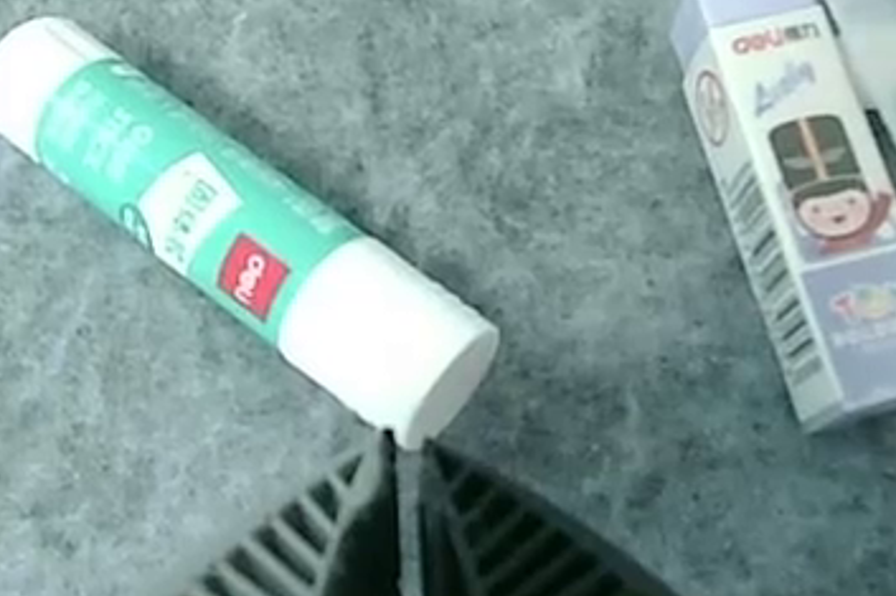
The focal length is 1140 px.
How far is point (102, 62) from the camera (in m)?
0.172
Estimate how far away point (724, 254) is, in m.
0.173
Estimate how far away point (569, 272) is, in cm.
17.3
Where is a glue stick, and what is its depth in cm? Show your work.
Pixel: (356, 318)
Endpoints: (191, 277), (273, 167)
Size in pixels = √((273 - 191)² + (277 - 167)²) = 137 px
Real size ≈ 1.9 cm
Distance from the camera = focal length · real size / size in pixels = 1140 · 1.9 / 137 = 15.8 cm
